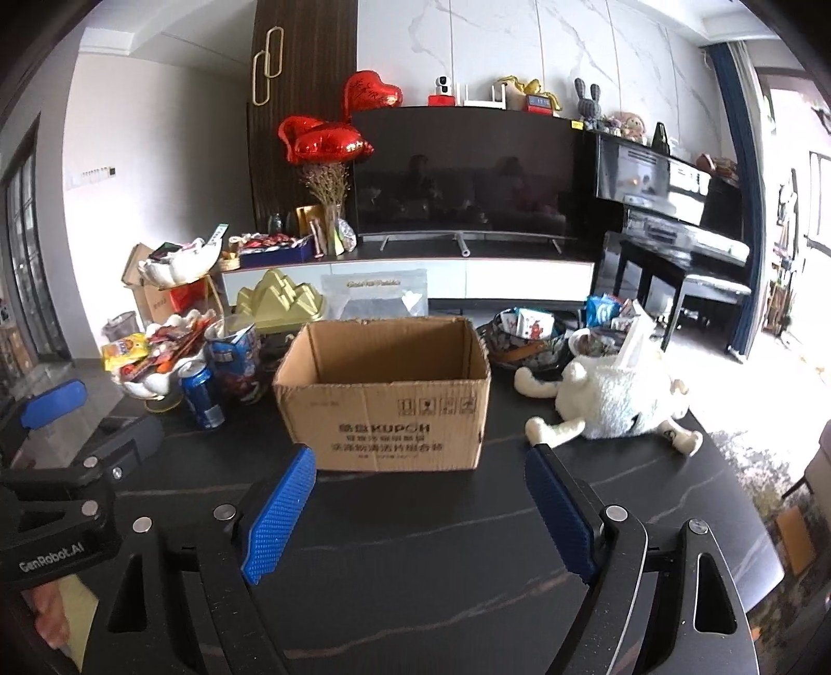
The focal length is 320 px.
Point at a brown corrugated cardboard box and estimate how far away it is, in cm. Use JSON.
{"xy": [390, 394], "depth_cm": 32.4}
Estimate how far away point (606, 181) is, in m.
1.301
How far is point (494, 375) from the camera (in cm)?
58.4
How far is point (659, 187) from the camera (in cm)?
126.6
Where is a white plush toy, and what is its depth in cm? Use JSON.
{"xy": [604, 399], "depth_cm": 39.4}
